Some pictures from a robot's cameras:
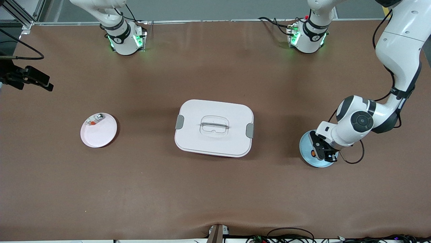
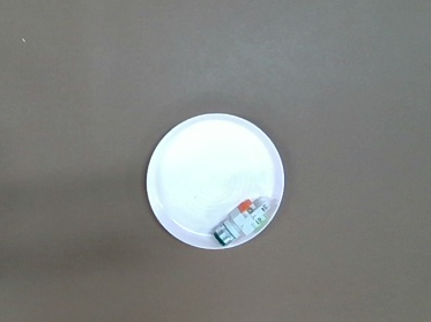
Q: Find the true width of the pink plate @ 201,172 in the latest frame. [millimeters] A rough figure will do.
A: Just about 187 millimetres.
